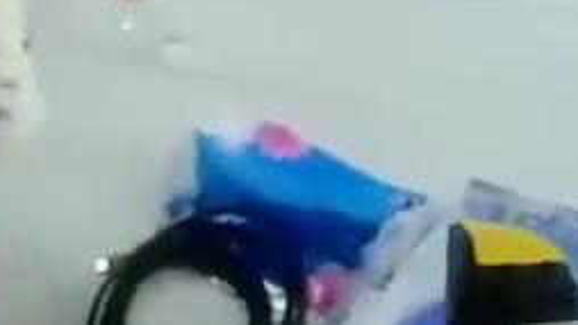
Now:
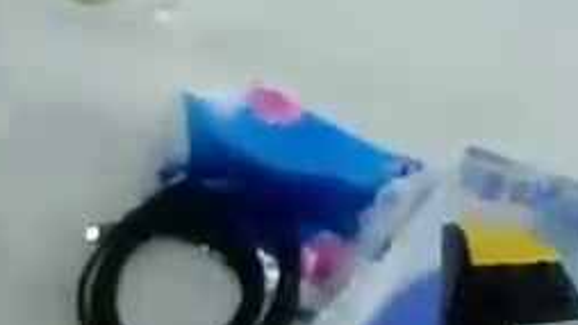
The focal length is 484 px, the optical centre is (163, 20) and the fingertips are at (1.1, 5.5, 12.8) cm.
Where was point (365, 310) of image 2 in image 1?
out of view
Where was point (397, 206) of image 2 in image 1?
[401, 239]
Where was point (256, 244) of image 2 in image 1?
[262, 276]
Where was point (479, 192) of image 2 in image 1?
[483, 218]
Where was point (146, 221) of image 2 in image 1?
[155, 254]
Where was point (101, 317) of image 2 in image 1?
out of view
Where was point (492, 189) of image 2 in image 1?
[496, 217]
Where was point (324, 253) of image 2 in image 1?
[329, 284]
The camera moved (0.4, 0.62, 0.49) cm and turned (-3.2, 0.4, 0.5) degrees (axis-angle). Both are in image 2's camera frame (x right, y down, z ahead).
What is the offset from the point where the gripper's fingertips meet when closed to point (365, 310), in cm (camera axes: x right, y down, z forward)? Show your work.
Same point in image 1: out of view, so can't triangulate
Estimated depth ~ 16.7 cm
Right of the camera ~ 8.6 cm
Down from the camera ~ 12.5 cm
Offset = (right, down, depth) - fingertips = (8.6, 12.5, 16.7) - (1.1, 5.5, 12.8) = (7.5, 7.0, 3.9) cm
Is that point where the fingertips would close? no
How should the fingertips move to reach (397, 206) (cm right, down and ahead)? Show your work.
Same point in image 1: (401, 239)
Lens distortion: too large to triangulate
Estimated depth ~ 19.4 cm
Right of the camera ~ 10.9 cm
Down from the camera ~ 8.7 cm
Offset = (right, down, depth) - fingertips = (10.9, 8.7, 19.4) - (1.1, 5.5, 12.8) = (9.8, 3.2, 6.6) cm
Is that point where the fingertips would close? no
